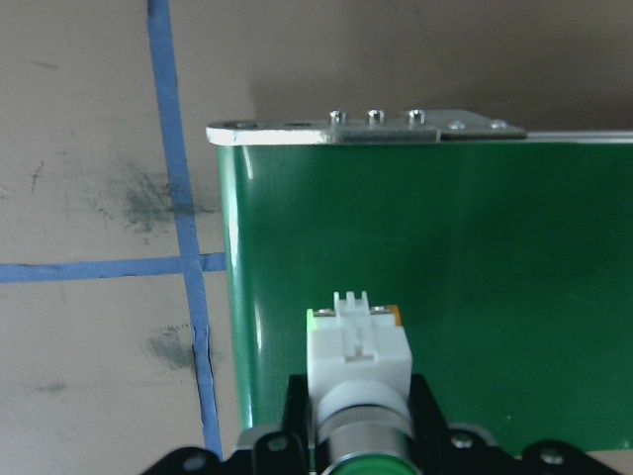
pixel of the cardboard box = not in frame
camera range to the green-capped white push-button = 5.2 inches
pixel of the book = can't see any book
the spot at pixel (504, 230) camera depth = 7.0 inches
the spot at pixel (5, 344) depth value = 10.1 inches
